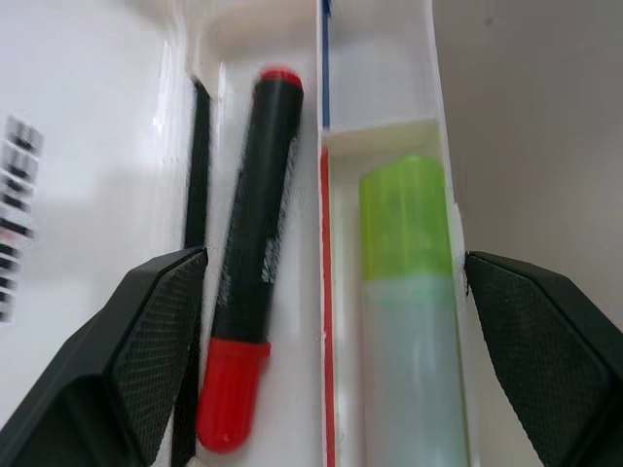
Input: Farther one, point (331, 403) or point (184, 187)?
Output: point (184, 187)
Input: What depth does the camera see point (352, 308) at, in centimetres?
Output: 12.1 centimeters, roughly.
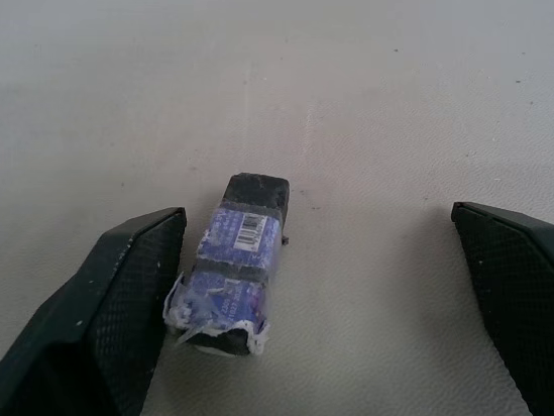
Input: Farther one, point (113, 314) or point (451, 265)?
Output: point (451, 265)
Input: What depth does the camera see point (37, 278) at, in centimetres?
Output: 10.1 centimeters, roughly.
